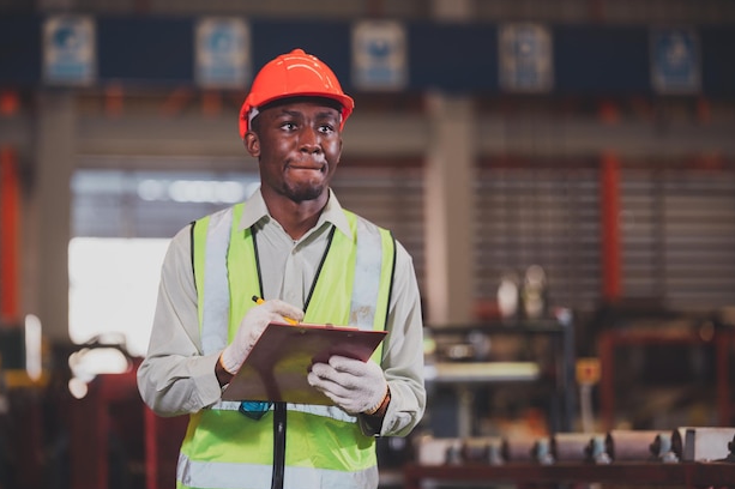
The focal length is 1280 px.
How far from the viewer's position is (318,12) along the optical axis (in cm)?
1683

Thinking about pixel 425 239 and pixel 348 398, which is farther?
pixel 425 239

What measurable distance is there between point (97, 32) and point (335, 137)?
10.7 metres

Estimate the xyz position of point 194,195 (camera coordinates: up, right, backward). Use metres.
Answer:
(0.65, -2.32, -17.14)

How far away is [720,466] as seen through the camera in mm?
4026

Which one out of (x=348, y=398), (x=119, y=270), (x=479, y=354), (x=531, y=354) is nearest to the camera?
(x=348, y=398)

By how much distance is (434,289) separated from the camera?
50.8 feet

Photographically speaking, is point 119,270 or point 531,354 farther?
point 119,270

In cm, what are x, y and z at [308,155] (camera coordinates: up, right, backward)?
(22, -14, -314)

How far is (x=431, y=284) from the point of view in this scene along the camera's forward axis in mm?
15648

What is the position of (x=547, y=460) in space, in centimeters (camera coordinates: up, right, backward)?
(-91, 76, -535)

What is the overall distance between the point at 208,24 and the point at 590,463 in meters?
9.27

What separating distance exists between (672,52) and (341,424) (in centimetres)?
1172

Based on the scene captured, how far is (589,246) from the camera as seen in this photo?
17842 millimetres

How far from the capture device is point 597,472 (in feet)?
16.0

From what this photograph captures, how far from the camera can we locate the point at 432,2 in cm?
1581

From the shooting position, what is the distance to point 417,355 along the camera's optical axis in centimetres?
326

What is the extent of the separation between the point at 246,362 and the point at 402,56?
1122 centimetres

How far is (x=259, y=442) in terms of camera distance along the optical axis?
3.09 metres

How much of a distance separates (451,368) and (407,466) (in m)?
3.91

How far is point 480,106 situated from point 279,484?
1508 cm

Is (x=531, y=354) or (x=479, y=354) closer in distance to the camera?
(x=479, y=354)

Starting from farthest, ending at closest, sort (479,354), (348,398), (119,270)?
1. (119,270)
2. (479,354)
3. (348,398)
